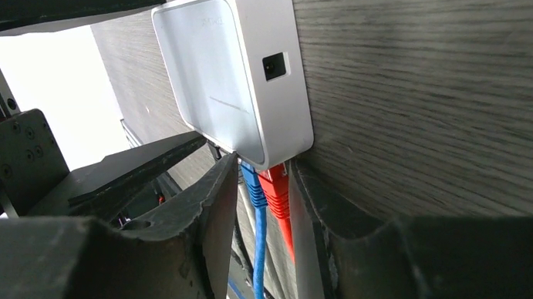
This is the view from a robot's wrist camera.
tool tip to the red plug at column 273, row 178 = 9 millimeters
